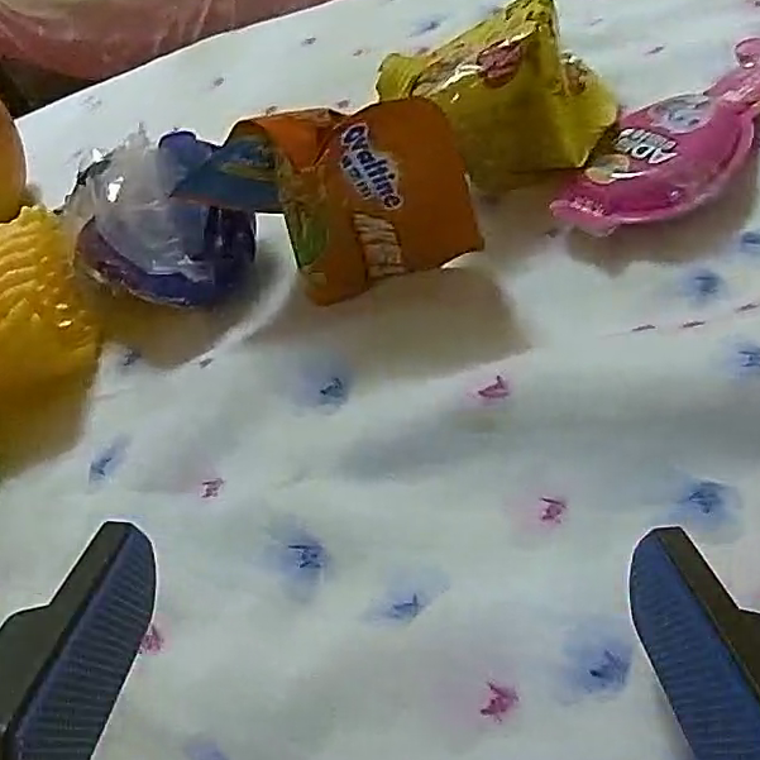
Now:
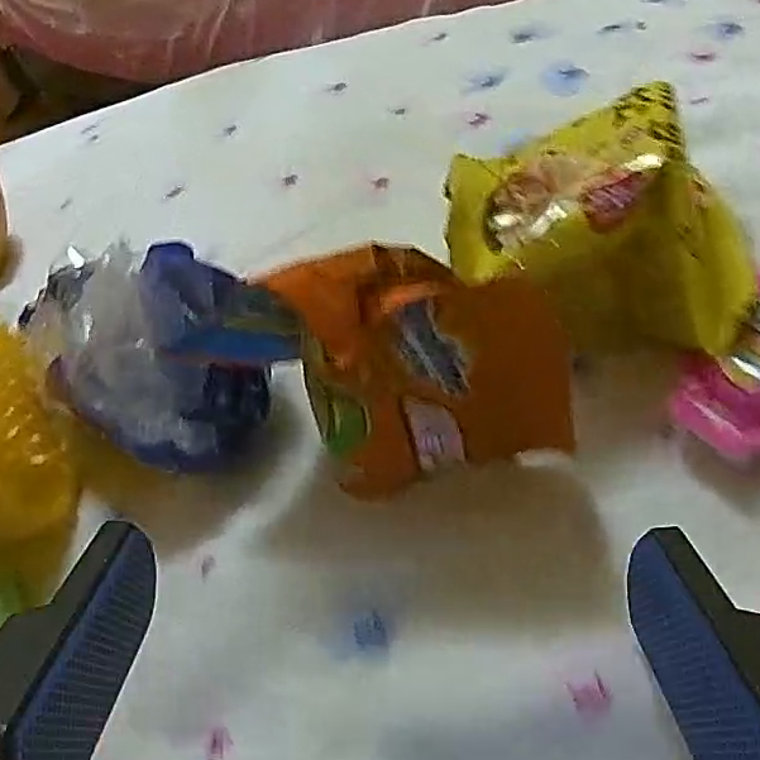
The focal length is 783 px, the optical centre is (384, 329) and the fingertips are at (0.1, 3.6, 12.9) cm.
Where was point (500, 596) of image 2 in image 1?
[431, 348]
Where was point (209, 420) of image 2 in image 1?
[208, 260]
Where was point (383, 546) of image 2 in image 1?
[343, 329]
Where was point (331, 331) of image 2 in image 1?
[298, 153]
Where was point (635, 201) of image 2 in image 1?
[516, 62]
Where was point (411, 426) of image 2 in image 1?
[360, 236]
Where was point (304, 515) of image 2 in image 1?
[280, 321]
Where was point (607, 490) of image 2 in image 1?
[511, 274]
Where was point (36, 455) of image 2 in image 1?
[64, 319]
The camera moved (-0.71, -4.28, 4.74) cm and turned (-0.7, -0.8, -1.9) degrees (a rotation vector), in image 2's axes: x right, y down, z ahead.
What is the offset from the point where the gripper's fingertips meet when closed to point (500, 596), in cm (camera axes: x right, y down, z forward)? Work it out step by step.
Match in image 1: (431, 348)
Lens distortion: small
Corrected for the turn = (431, 348) rotated by (0.7, 0.8, 1.9) degrees = (441, 340)
Shift in y = 340 - 596 = -256 px
Pixels from centre = 340 - 329 = 11 px
Depth = (focal length * move down - pixels from centre * move ahead) / shift = (783 * (-4.28) - 11 * 4.74) / (-256) = (-3351.24 - 52.14) / (-256) = -3403.38 / (-256) = 13.3 cm
Right of the camera: about 2.1 cm
Down from the camera: about 4.8 cm
Offset = (right, down, depth) - fingertips = (2.1, 4.8, 13.3) - (0.1, 3.6, 12.9) = (2.0, 1.2, 0.4) cm
Between the fingers? maybe
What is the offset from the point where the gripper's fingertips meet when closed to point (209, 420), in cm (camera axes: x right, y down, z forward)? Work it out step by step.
Match in image 1: (208, 260)
Lens distortion: small
Corrected for the turn = (208, 260) rotated by (0.7, 0.8, 1.9) degrees = (222, 245)
Shift in y = 245 - 420 = -175 px
Pixels from centre = 245 - 329 = -84 px
Depth = (focal length * move down - pixels from centre * move ahead) / shift = (783 * (-4.28) - (-84) * 4.74) / (-175) = (-3351.24 - (-398.16)) / (-175) = -2953.08 / (-175) = 16.9 cm
Right of the camera = (x - centre x) * depth / focal length = (209 - 384) * 16.9 / 783 = -3.8 cm
Down from the camera = (y - centre y) * depth / focal length = (420 - 329) * 16.9 / 783 = 2.0 cm
Offset = (right, down, depth) - fingertips = (-3.8, 2.0, 16.9) - (0.1, 3.6, 12.9) = (-3.9, -1.6, 4.0) cm
Between the fingers? no
